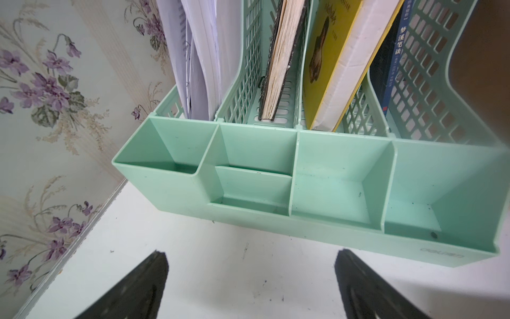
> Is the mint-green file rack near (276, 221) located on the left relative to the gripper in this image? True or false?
false
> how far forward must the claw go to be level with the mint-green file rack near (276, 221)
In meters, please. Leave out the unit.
0.07
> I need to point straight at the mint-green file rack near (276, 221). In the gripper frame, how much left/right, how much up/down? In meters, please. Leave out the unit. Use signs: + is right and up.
0.02, -0.04
